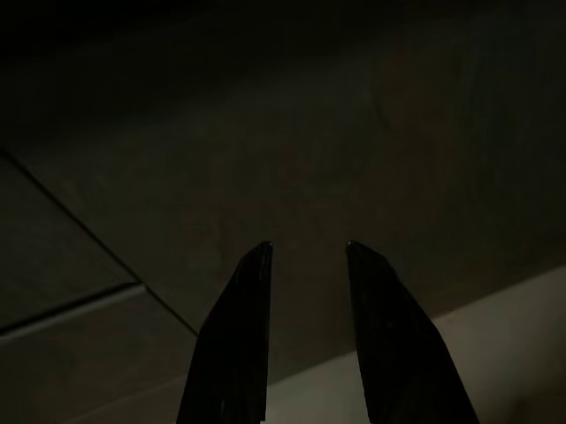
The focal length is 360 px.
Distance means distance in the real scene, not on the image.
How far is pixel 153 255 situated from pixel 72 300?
0.255 feet

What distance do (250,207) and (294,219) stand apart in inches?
1.79

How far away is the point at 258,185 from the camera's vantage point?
249 mm

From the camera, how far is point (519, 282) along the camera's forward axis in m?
0.816

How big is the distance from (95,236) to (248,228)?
10.9 centimetres

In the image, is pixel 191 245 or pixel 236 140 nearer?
pixel 236 140

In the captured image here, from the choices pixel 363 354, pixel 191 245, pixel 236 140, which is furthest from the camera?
pixel 191 245

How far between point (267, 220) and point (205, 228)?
0.049m

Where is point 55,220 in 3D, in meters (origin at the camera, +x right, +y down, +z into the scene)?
(-0.143, 0.004, 0.215)

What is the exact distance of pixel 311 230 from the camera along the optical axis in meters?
0.312

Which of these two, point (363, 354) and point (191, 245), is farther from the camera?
point (191, 245)

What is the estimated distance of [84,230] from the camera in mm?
229

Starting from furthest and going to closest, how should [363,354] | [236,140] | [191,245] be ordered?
[191,245] > [236,140] > [363,354]

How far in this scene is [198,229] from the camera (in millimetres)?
263

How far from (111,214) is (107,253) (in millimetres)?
41

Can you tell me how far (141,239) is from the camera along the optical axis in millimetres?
252

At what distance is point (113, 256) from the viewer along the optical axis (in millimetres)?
255

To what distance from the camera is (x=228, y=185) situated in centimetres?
23.9

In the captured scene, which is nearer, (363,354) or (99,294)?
(363,354)

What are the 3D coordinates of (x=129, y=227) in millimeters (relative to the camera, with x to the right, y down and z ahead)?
(-106, 9, 239)

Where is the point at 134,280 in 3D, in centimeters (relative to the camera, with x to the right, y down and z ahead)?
(-12.2, 5.4, 28.4)

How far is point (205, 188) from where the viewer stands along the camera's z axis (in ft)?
0.771

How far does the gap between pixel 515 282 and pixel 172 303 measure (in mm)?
809
